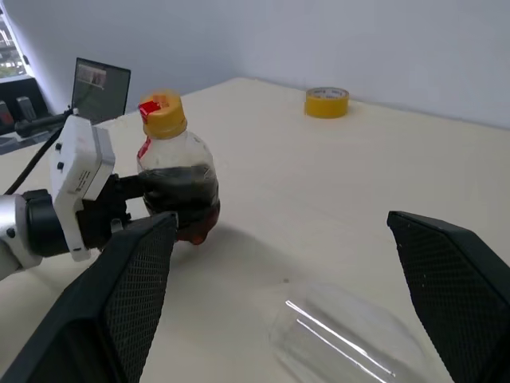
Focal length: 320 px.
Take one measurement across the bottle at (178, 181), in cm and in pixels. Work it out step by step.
Physical span ≈ 13.7 cm
Edges: (160, 91), (191, 242)
Span in the image = √((191 − 160)² + (242 − 91)²) = 154 px
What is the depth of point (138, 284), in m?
0.07
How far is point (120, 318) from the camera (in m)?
0.06
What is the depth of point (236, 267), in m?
0.31
